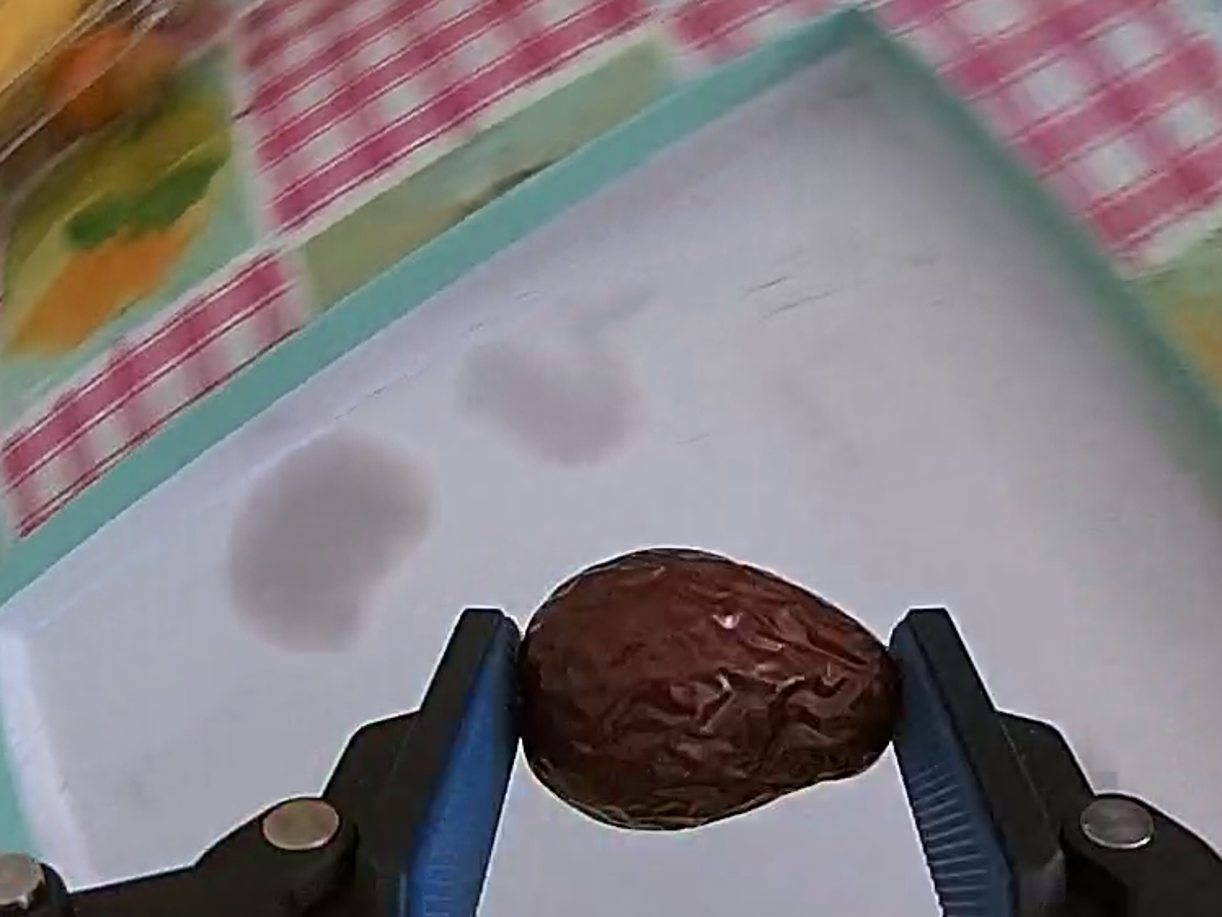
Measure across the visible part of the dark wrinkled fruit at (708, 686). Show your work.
Actual size ≈ 3.2 cm
Edge pixels: (708, 553), (708, 821)
Apparent size = 821 - 553 = 268 px
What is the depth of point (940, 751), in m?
0.095
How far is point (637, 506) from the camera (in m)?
0.216
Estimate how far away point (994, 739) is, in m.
0.088
